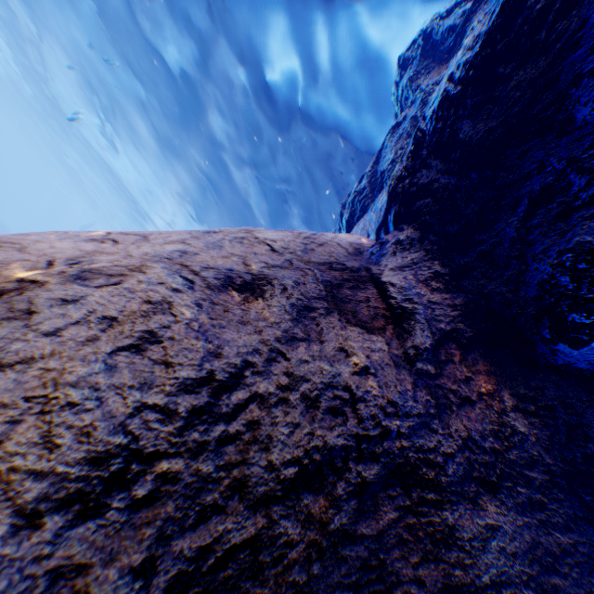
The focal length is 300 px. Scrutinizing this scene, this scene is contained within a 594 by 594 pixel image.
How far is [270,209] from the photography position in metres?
12.6

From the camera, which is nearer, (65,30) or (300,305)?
(300,305)

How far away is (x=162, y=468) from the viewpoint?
39.5 inches

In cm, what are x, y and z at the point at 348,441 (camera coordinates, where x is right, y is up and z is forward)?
(28, -79, 162)

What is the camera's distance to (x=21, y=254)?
1.43 metres

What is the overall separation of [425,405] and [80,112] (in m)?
14.5

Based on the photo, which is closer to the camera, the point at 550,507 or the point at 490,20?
the point at 550,507

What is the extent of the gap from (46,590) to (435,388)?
76.9 inches

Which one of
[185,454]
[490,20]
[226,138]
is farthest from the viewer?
[226,138]

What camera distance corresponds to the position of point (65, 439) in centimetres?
89

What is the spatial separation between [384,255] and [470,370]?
106cm

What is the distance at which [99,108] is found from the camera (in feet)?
60.2

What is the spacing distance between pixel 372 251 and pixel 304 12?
706 cm

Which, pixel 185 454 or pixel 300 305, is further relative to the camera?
pixel 300 305

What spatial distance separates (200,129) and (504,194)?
517 inches

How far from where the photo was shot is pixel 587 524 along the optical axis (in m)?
1.77

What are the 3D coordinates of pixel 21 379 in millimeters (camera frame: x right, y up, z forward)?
(-860, -257, 928)

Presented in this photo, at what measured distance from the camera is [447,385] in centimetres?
196

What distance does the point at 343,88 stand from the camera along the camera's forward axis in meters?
7.03

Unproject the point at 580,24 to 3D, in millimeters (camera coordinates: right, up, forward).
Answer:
(1458, 1401, 1527)

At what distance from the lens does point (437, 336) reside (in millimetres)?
2094

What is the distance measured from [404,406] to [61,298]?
184 cm

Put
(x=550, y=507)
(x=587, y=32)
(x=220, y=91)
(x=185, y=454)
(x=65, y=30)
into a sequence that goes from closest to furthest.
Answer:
(x=185, y=454), (x=587, y=32), (x=550, y=507), (x=220, y=91), (x=65, y=30)
